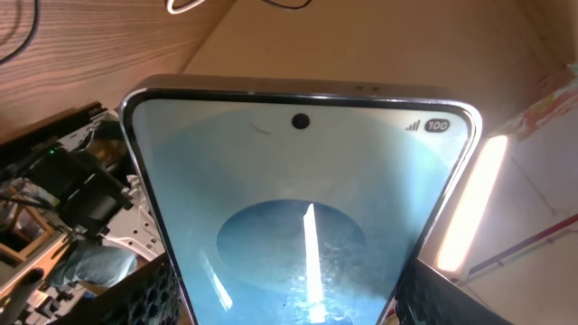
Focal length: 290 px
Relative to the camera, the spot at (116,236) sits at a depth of 43.0 centimetres.
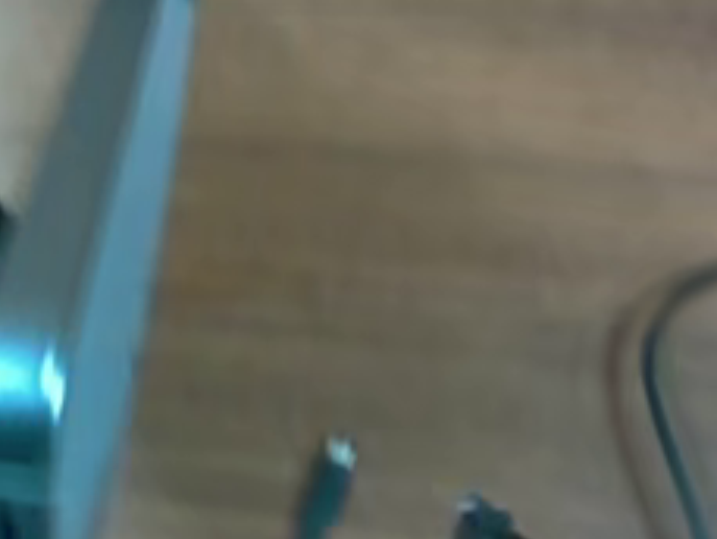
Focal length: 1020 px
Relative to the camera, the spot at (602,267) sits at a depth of 39.2 centimetres.
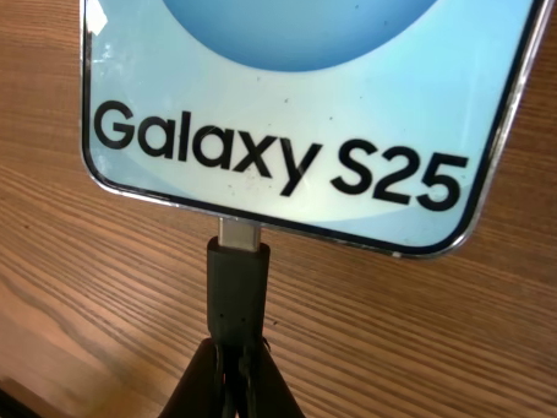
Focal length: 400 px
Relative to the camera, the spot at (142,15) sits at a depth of 6.1 centimetres.
